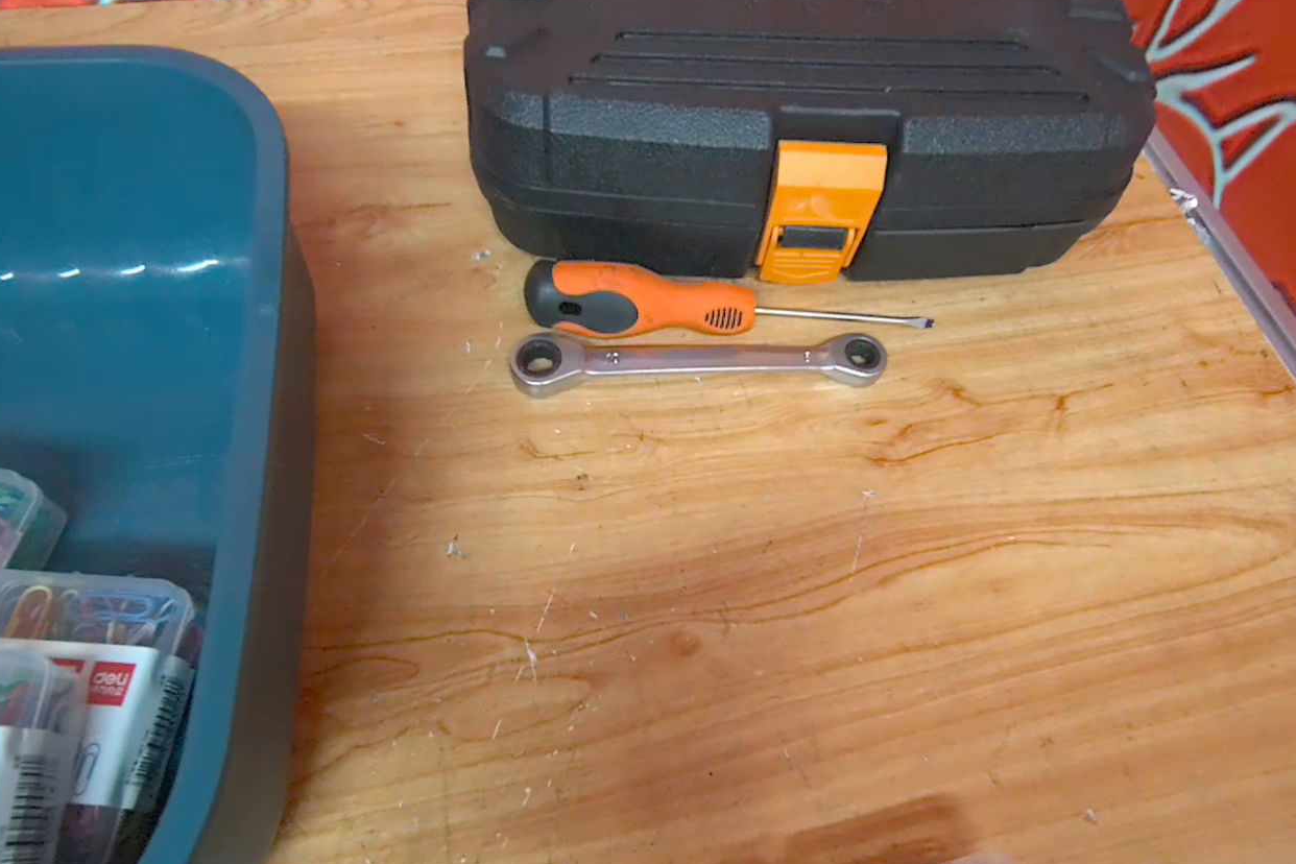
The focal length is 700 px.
The orange latch sits 23 cm from the camera.
The wrench is at a depth of 26 cm.
The distance between the lens and the screwdriver is 25 cm.
The orange latch is approximately 4 cm in width.
In this image, the depth of the storage box is roughly 24 cm.
